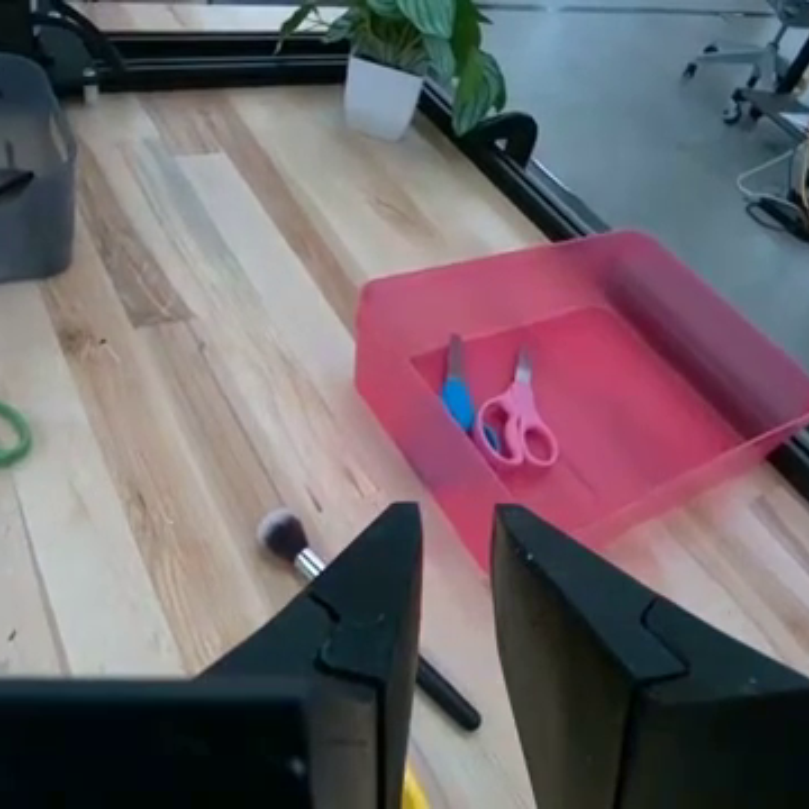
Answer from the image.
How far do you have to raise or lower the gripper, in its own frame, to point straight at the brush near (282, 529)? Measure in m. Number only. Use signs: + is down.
+0.128
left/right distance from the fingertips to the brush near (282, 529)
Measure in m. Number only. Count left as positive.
+0.064
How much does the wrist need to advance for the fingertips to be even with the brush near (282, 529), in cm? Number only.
22.4
